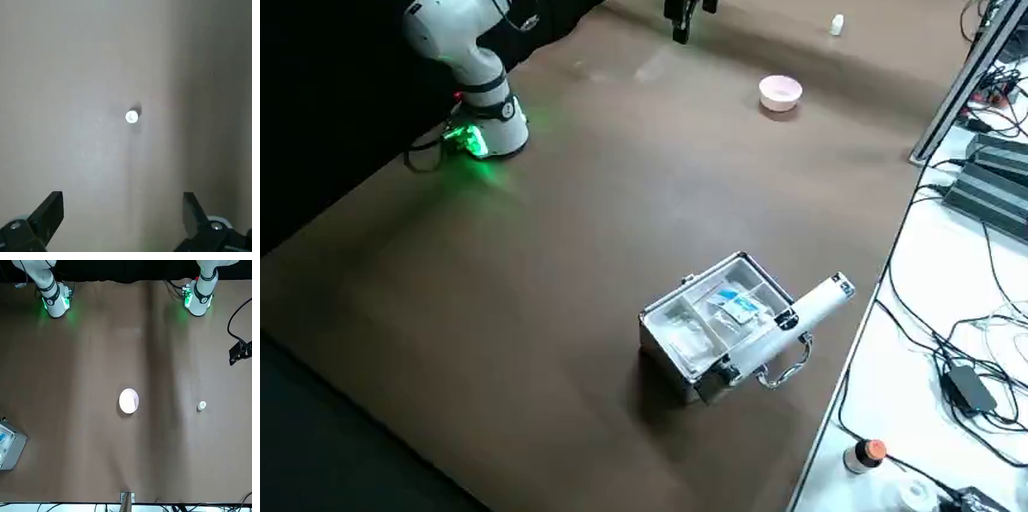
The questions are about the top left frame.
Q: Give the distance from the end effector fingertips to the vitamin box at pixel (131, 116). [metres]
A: I'd put it at 0.40 metres.
